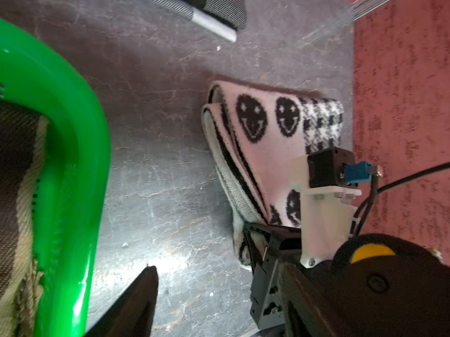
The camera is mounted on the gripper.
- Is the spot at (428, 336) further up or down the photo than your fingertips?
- Down.
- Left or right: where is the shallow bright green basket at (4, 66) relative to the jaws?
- Left.
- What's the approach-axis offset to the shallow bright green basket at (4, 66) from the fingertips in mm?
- 61mm.
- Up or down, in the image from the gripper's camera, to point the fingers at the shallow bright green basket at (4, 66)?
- Up.
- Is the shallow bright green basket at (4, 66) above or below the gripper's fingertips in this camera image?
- Above.
